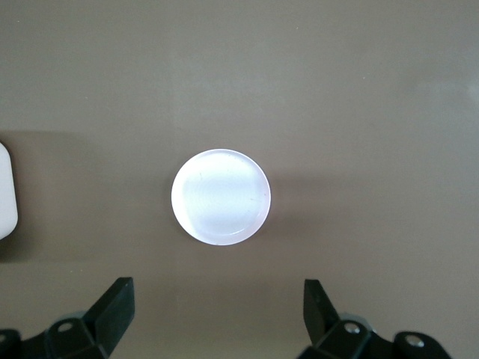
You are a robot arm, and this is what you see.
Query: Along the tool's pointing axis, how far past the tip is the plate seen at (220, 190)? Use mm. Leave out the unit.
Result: 393
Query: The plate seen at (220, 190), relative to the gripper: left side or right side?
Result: left
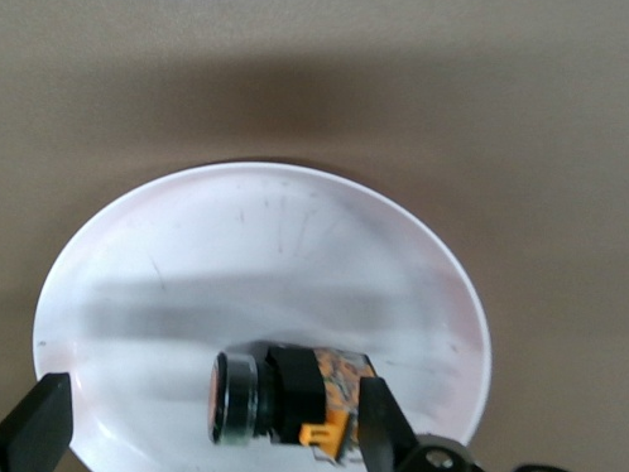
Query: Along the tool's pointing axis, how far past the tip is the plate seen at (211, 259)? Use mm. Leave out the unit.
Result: 41
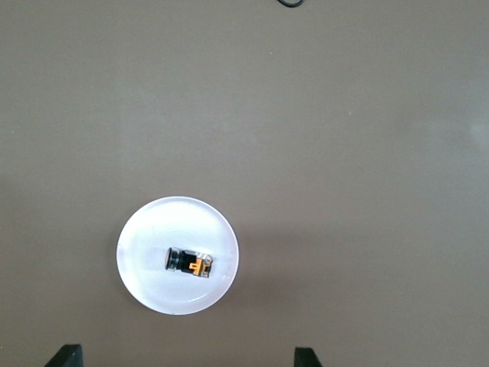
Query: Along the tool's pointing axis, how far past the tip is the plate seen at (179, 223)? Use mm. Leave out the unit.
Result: 399
